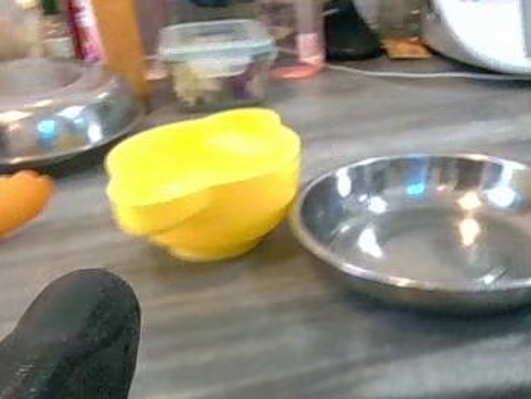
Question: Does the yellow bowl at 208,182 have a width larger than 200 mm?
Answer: No.

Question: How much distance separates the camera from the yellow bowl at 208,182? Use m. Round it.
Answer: Roughly 0.30 m.

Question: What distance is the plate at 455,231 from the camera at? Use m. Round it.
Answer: Roughly 0.35 m.

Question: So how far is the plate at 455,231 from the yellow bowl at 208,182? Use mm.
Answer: Roughly 145 mm.

